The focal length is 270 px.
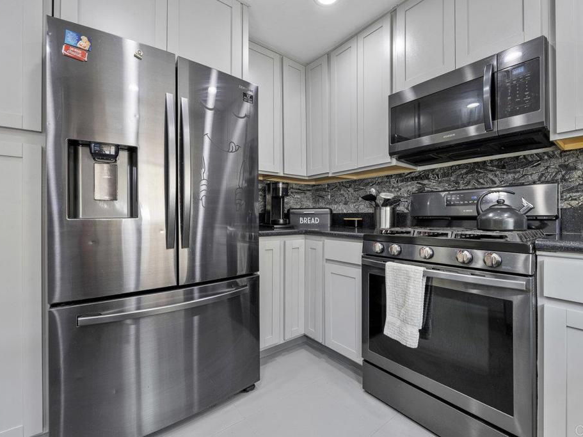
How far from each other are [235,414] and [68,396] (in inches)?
32.0

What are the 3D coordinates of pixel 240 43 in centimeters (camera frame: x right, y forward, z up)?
(-35, 187, 121)

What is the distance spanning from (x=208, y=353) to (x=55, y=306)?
2.40 feet

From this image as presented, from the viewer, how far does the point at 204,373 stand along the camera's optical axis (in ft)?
4.85

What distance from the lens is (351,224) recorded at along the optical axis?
101 inches

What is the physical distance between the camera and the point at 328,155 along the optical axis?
2453mm

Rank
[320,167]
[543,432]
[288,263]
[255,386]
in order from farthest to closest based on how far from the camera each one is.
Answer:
[320,167] > [288,263] > [255,386] > [543,432]

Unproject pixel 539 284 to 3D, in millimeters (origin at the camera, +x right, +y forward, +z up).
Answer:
(1011, 1078, -268)

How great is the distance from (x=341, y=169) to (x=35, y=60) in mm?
1948

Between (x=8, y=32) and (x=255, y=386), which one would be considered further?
(x=255, y=386)

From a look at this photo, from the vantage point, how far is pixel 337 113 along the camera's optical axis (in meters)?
2.36

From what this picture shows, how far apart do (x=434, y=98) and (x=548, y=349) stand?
1.42 meters

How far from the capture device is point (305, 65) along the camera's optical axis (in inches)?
106

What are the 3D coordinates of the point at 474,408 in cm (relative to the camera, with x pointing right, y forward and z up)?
(84, 121, -87)

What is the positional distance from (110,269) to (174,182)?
1.61ft

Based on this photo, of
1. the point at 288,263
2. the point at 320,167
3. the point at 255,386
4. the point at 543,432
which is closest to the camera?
the point at 543,432

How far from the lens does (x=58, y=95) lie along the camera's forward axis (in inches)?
45.0

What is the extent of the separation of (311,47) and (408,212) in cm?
167

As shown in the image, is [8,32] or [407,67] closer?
[8,32]

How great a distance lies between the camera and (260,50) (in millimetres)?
2364

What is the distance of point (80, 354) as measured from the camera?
1179mm

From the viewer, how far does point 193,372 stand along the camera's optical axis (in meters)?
1.44

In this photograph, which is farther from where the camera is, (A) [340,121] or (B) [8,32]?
(A) [340,121]
